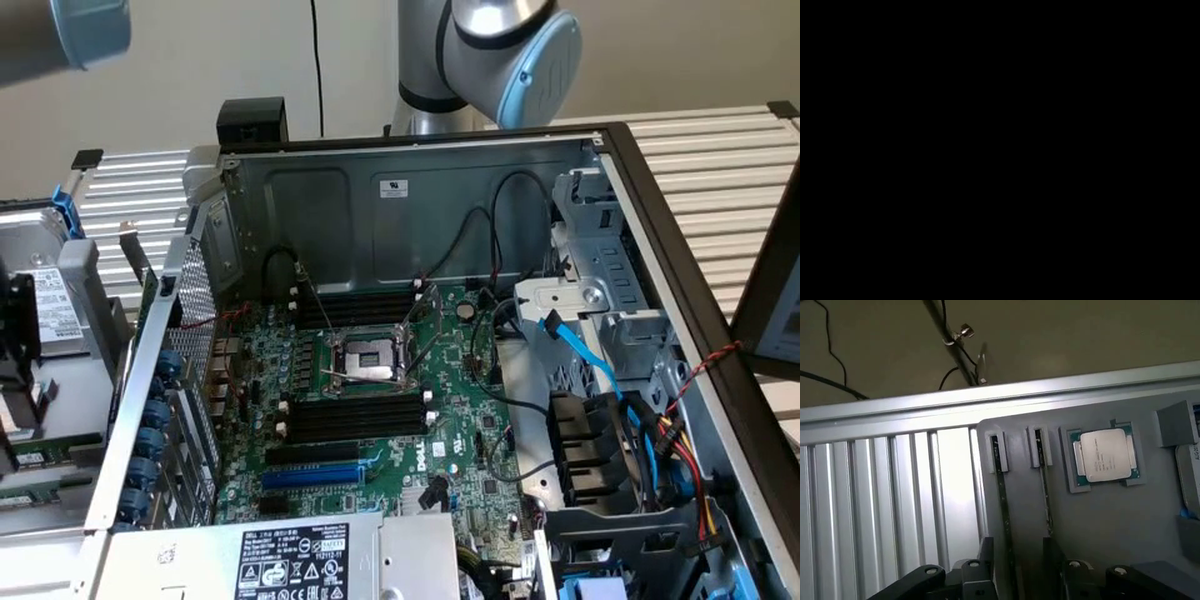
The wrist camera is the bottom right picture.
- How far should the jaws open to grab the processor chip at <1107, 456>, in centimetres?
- About 4 centimetres
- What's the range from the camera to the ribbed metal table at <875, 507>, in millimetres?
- About 235 millimetres
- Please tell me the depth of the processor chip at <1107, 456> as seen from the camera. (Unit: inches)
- About 8 inches
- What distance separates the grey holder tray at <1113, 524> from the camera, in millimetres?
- About 212 millimetres
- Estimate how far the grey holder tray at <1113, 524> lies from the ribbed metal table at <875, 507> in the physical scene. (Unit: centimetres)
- About 22 centimetres
